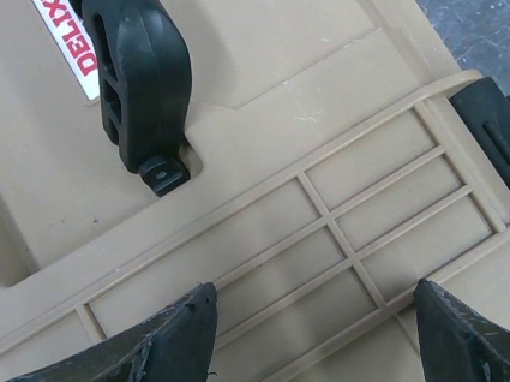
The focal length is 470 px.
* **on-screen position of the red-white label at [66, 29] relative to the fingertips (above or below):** above
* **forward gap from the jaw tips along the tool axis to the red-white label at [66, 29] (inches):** 4.0
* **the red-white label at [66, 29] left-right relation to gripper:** left
